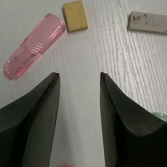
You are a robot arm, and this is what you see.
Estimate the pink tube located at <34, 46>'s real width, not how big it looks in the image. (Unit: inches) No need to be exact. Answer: 1 in.
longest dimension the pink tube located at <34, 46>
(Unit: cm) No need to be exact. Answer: 9 cm.
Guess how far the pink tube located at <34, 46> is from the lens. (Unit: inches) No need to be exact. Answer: 11 in.
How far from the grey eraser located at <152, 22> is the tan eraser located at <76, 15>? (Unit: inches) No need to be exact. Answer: 3 in.
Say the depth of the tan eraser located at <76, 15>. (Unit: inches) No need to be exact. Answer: 11 in.
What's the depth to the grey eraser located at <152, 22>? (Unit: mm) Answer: 276 mm.
